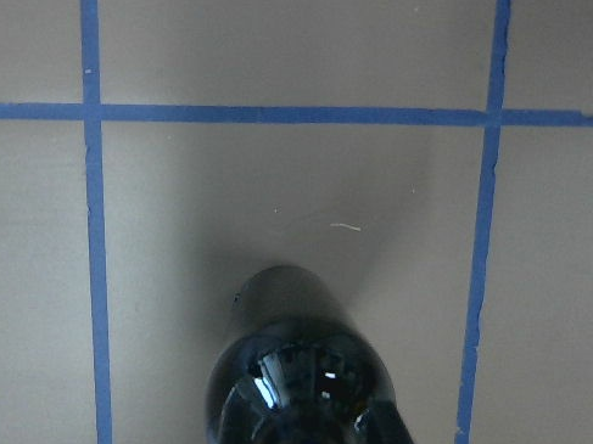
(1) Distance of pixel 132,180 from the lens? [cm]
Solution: 33.9 cm
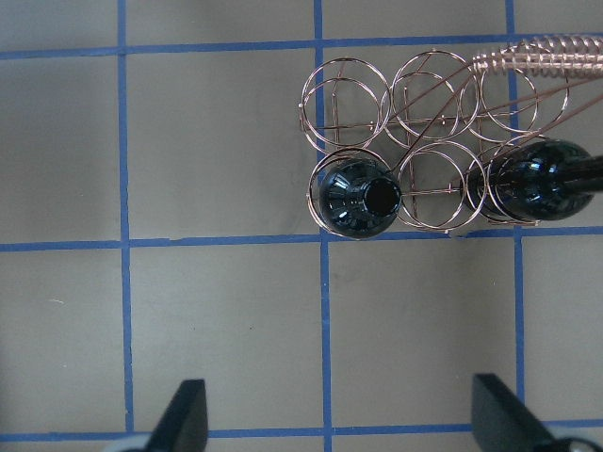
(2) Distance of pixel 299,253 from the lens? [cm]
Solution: 53.6 cm
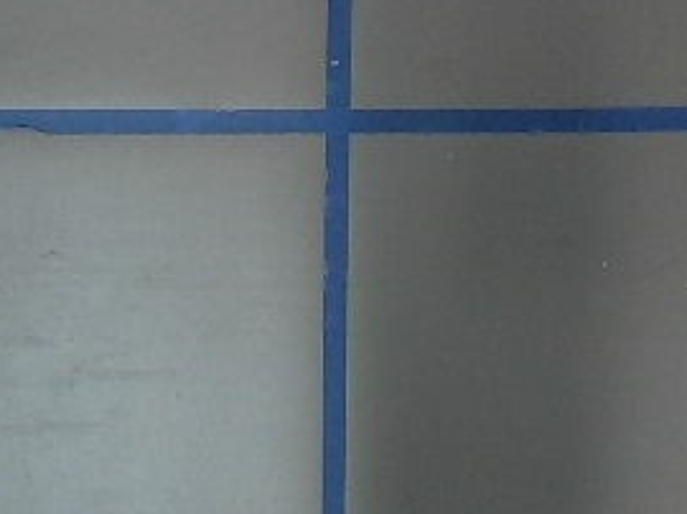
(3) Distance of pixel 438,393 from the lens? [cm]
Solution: 49.7 cm
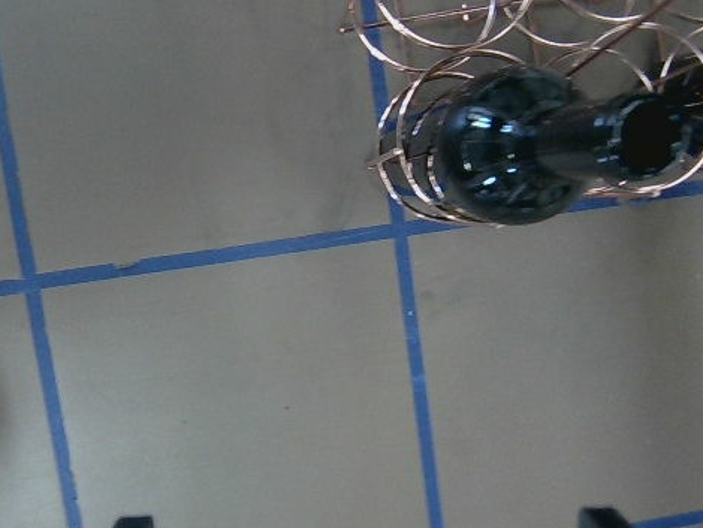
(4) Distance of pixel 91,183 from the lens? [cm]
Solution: 43.7 cm
